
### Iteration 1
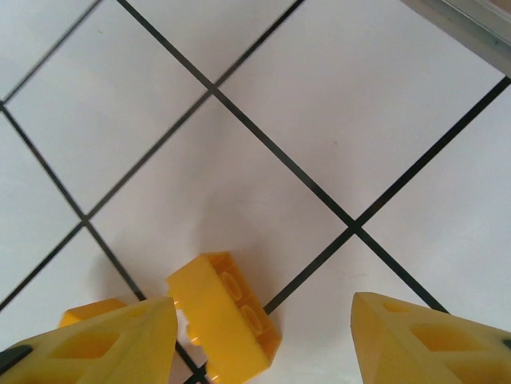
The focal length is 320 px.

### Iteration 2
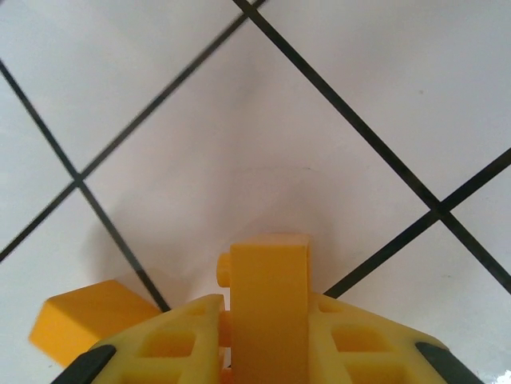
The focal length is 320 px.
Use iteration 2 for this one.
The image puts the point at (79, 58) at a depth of 139 mm.
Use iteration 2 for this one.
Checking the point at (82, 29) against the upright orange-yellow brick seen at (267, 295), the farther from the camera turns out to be the point at (82, 29).
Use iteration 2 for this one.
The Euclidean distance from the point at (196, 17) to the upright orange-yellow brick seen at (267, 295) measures 112 mm.
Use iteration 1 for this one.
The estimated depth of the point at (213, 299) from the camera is 122 mm.
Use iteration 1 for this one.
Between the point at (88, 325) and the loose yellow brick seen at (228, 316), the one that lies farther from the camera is the loose yellow brick seen at (228, 316).
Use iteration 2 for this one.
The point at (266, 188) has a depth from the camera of 116 mm.
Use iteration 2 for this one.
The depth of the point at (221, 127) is 122 mm.
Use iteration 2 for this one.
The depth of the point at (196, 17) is 127 mm.
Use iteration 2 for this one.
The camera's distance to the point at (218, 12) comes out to 125 mm.
